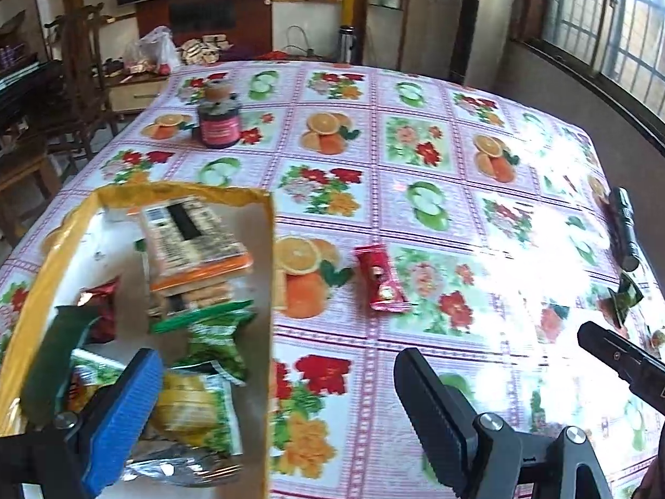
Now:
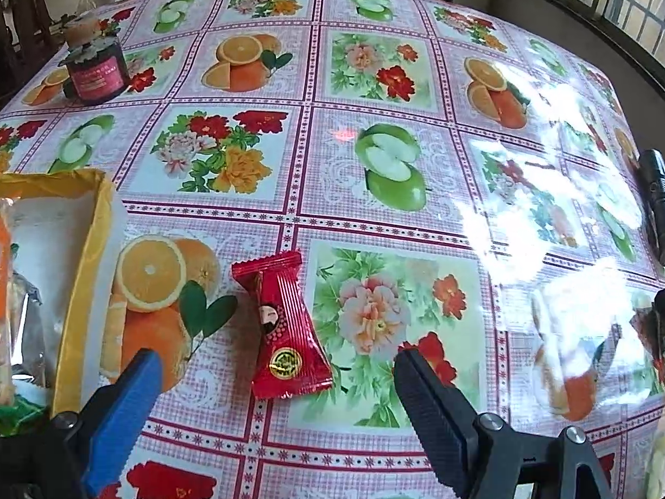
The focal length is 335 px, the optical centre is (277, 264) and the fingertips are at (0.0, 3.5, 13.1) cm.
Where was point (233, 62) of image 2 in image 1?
[320, 132]
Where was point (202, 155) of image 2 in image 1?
[314, 192]
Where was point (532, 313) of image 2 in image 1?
[515, 286]
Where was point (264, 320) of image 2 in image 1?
[374, 273]
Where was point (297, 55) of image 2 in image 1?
[363, 131]
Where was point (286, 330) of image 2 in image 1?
[387, 277]
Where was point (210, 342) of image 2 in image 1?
[341, 290]
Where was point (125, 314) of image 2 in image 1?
[284, 275]
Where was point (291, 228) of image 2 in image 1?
[377, 236]
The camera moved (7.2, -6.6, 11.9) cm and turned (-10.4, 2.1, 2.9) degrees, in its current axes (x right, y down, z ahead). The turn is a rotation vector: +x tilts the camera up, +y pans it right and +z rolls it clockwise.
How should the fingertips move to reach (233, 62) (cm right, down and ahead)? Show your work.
Match in image 1: (320, 132)
Lens distortion: too large to triangulate
Estimated depth: about 26.8 cm
Right of the camera: about -4.0 cm
Down from the camera: about -18.7 cm
Offset = (right, down, depth) - fingertips = (-4.0, -18.7, 26.8) - (0.0, 3.5, 13.1) = (-4.0, -22.2, 13.7) cm
Would the fingertips close on that exact spot? no
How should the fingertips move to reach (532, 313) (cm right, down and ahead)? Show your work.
Match in image 1: (515, 286)
Lens distortion: too large to triangulate
Estimated depth: about 15.0 cm
Right of the camera: about 14.7 cm
Down from the camera: about 2.8 cm
Offset = (right, down, depth) - fingertips = (14.7, 2.8, 15.0) - (0.0, 3.5, 13.1) = (14.7, -0.7, 1.9) cm
Would the fingertips close on that exact spot? no
